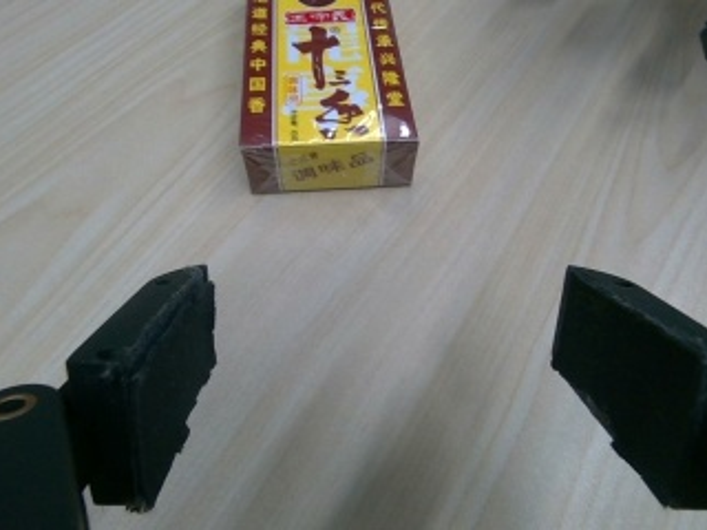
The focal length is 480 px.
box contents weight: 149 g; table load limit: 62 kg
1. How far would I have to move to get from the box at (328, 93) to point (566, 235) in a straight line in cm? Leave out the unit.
9.7
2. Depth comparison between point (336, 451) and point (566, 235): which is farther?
point (566, 235)
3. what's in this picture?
a small yellow and dark red box with chinese writing lies on a light wood-grain surface, with two black gripper fingers in front of it.
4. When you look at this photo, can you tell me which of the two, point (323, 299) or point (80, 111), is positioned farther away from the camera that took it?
point (80, 111)
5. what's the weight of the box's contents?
the box's contents weigh 149 g.
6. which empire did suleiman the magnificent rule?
the ottoman empire
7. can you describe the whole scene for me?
a pale wood-grain tabletop fills most of the view, with a yellow and maroon box covered in chinese characters near the top. two black gripper jaws reach in from the left and right at the bottom, open and holding nothing.
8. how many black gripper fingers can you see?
two
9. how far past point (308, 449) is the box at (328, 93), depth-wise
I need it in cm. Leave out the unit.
3.7
